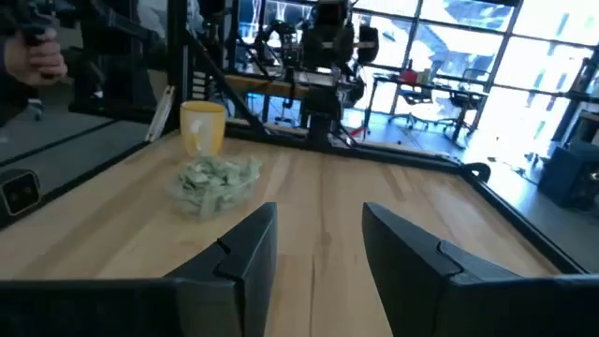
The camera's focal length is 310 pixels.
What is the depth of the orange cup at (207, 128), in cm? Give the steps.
True size ~ 8.1 cm
Edges: (180, 128), (224, 128)
Size in the image = 224 - 180 = 44 px
Depth = focal length * true size / size in the image = 310 * 8.1 / 44 = 57.1 cm
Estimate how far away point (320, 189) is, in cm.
56.8
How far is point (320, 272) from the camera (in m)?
0.36
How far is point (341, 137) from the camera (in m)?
0.79
